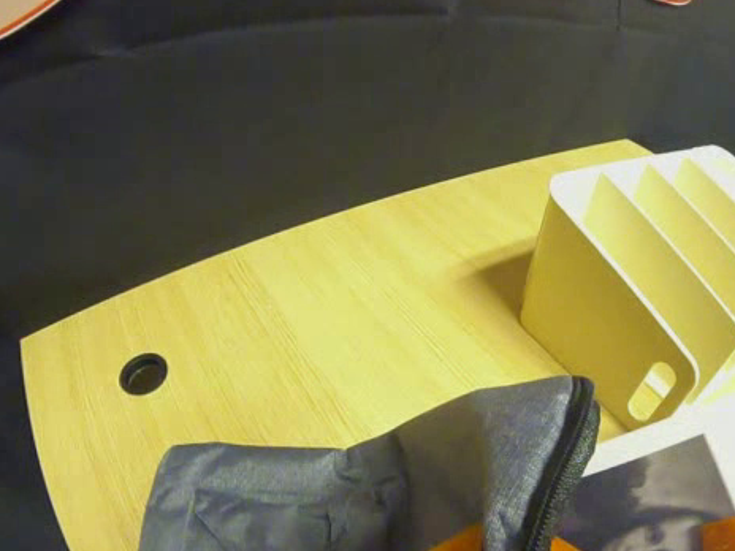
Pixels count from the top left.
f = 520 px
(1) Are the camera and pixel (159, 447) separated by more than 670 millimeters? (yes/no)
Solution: no
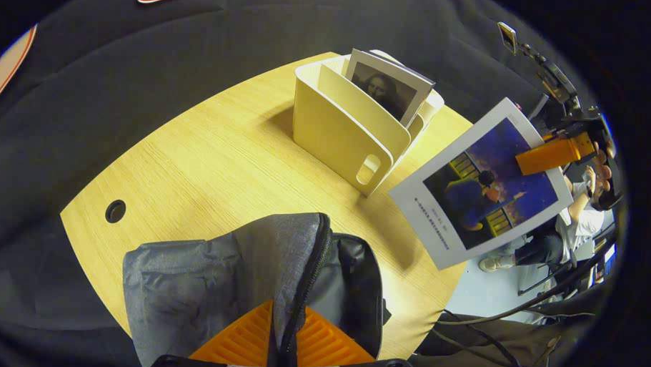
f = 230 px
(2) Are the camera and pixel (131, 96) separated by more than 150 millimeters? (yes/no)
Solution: yes
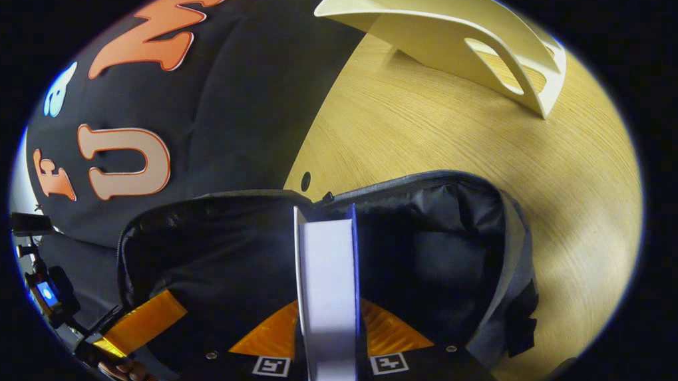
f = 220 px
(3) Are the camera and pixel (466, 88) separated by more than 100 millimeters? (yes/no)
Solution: yes
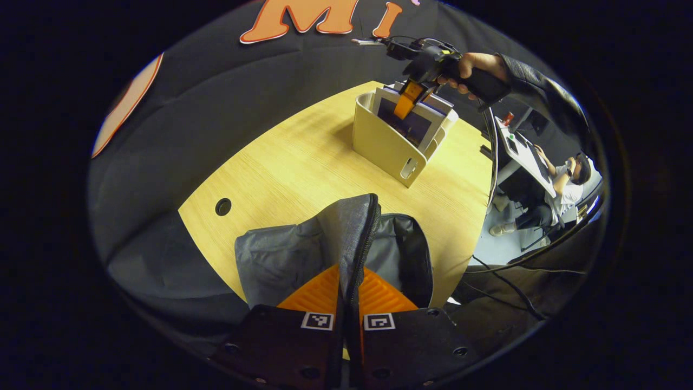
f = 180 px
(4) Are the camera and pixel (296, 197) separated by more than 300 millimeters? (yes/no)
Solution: yes
